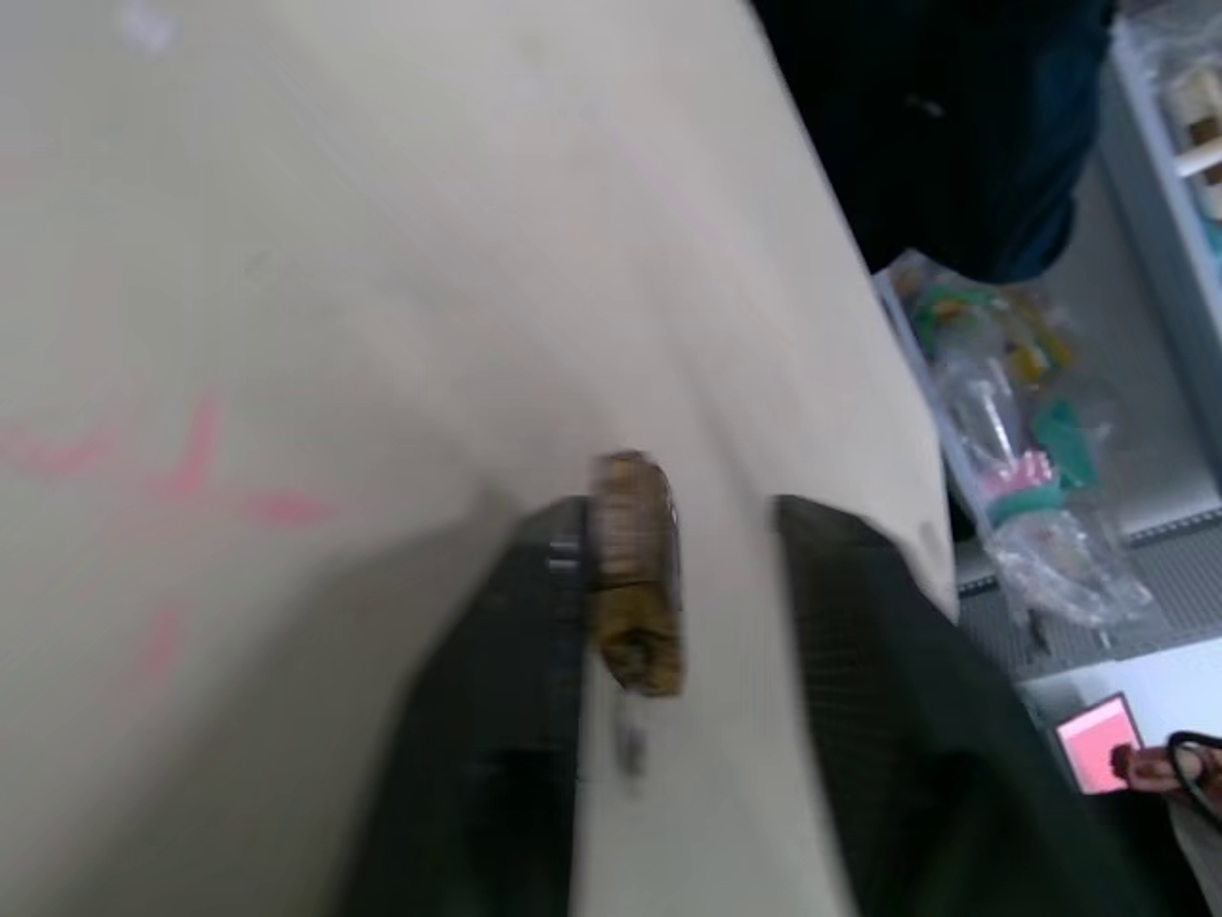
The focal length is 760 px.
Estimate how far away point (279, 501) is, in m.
0.072
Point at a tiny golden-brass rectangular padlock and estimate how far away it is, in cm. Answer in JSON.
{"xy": [634, 593], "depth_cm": 9.2}
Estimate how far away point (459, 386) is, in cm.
10.0
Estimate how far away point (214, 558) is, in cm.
6.5
